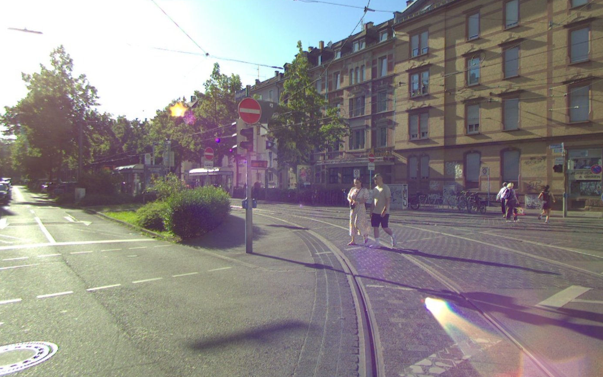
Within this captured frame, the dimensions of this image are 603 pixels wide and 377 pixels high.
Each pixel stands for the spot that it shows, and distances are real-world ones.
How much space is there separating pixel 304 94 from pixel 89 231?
2997 cm

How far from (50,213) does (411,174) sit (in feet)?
103

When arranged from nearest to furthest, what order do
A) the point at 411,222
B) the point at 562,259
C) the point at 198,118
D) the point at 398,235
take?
the point at 562,259 < the point at 398,235 < the point at 411,222 < the point at 198,118

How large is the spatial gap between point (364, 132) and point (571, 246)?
120 feet

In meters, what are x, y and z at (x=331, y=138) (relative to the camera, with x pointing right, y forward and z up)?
(3.42, 50.75, 5.67)

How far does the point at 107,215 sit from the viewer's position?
1953 centimetres

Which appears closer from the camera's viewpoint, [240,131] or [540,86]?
[540,86]

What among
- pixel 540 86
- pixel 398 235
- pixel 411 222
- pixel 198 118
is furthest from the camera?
pixel 198 118

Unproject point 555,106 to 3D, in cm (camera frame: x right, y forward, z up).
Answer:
(1744, 3082, 544)

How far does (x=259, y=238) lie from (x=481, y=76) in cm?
3052

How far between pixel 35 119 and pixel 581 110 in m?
49.2

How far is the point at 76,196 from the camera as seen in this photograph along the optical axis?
101 ft

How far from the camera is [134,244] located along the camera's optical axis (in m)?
9.86

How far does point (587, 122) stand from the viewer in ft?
95.9

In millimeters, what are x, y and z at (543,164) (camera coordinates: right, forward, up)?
(16991, 31593, 1664)

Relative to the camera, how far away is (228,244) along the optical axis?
10113 mm

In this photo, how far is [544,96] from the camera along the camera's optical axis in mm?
31473

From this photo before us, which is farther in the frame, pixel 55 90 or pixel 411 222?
pixel 55 90

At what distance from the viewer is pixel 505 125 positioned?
33834mm

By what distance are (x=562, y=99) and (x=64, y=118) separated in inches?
1990

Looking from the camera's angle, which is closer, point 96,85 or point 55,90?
point 55,90

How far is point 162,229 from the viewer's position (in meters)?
13.4

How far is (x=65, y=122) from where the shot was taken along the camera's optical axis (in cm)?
4552
